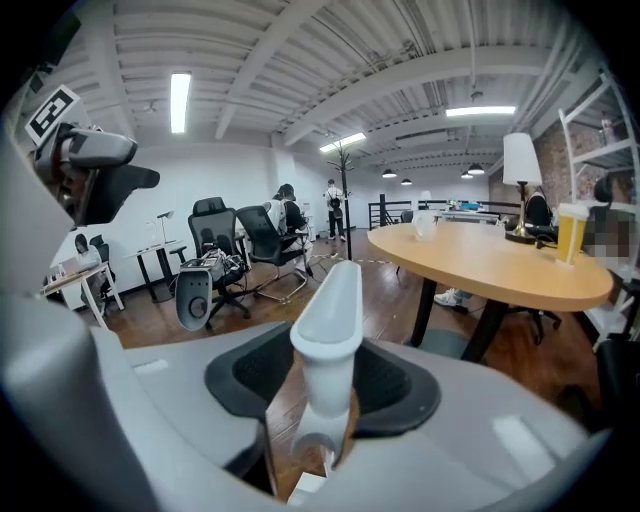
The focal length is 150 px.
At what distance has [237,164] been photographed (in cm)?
276.2

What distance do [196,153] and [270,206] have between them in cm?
249.7

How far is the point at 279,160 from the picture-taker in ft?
10.62

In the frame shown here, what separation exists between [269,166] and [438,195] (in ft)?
18.15

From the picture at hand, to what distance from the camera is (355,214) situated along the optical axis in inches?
213.63

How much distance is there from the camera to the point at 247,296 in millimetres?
1591

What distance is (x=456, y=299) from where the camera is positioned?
1000mm

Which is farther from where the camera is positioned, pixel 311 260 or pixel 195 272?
pixel 311 260

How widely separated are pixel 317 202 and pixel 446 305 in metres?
4.20

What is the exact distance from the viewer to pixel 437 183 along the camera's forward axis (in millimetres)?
4266

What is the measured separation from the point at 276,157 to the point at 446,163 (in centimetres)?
543.0

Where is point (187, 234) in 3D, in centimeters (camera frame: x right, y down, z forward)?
(-255.7, -34.6, 230.6)

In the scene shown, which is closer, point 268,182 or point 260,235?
point 260,235

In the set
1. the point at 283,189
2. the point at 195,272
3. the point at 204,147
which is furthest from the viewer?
the point at 204,147

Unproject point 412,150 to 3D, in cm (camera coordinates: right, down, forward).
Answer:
(286.6, -323.9, 382.3)

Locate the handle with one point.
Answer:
(329,321)

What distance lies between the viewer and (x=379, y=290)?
1.48 meters

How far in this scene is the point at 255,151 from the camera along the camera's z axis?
297.5cm
